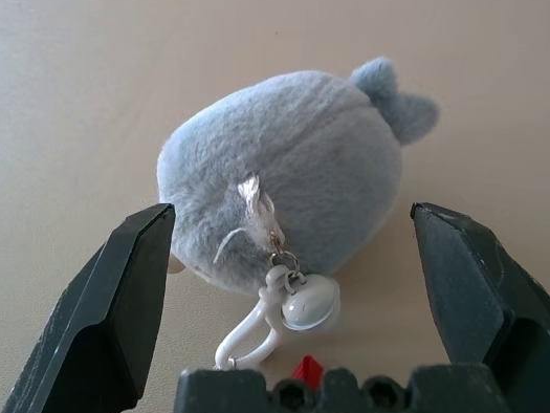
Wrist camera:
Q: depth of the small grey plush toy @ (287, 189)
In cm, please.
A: about 13.8 cm
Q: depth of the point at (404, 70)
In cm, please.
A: about 22.1 cm
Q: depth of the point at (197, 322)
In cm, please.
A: about 17.2 cm
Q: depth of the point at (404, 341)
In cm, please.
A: about 15.6 cm
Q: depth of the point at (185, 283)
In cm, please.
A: about 18.2 cm
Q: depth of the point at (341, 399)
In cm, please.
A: about 6.0 cm
